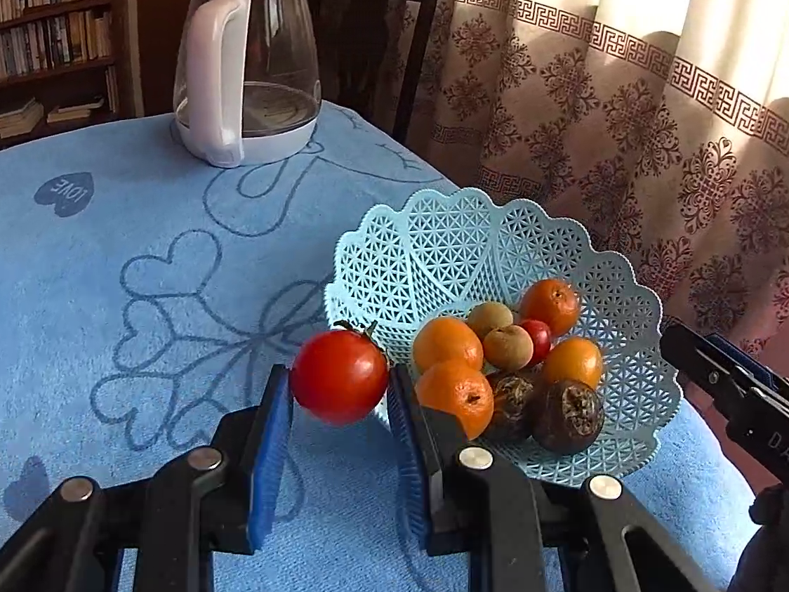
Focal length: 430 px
Under the rule 'ignore the tomato at [339, 377] unless it is the farther of it and the small red fruit at [535, 338] from the lens', is the tomato at [339, 377] ignored?

Yes.

If the tomato at [339, 377] were pushed straight toward the small red fruit at [535, 338], which way would it move from the camera's view, left or right?

Right.

Scanning the photo from the right edge inward, does the small red fruit at [535, 338] show up later than the tomato at [339, 377]?

No.

